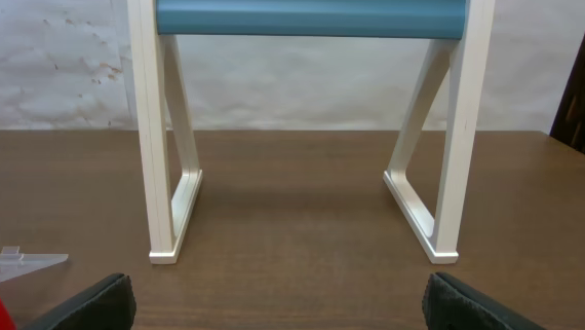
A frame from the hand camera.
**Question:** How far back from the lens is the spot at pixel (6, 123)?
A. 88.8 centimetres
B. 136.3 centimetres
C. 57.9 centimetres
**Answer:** C

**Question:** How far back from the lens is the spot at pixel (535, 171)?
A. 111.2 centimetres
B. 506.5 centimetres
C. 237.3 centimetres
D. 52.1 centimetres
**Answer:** D

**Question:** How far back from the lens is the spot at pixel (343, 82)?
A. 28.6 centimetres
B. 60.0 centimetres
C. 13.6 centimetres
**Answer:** B

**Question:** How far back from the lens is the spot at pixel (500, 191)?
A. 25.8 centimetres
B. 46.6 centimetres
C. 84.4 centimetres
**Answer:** B

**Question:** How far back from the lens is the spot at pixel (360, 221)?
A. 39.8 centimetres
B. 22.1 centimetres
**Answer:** A

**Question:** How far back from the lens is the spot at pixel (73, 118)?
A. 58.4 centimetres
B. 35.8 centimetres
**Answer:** A

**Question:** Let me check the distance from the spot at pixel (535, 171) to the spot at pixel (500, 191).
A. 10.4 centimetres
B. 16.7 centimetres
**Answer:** A

